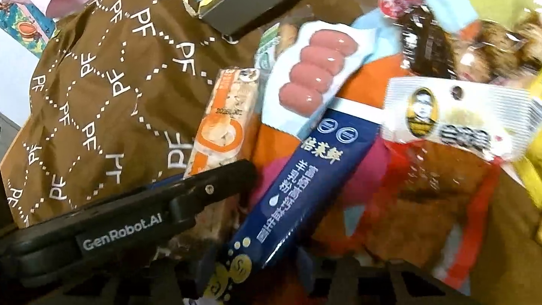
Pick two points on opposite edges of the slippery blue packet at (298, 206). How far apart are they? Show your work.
Physical size: about 3.4 cm
Endpoints: (270, 186), (318, 221)
Apparent size = sqrt((318 - 270)^2 + (221 - 186)^2) = 59 px
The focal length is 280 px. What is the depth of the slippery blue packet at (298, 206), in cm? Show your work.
Distance from the camera = focal length * physical size / apparent size = 280 * 3.4 / 59 = 16.1 cm
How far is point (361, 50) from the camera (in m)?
0.153
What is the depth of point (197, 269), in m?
0.094
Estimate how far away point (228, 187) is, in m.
0.146
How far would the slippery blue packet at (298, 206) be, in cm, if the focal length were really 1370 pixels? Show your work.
Distance from the camera = focal length * physical size / apparent size = 1370 * 3.4 / 59 = 78.9 cm
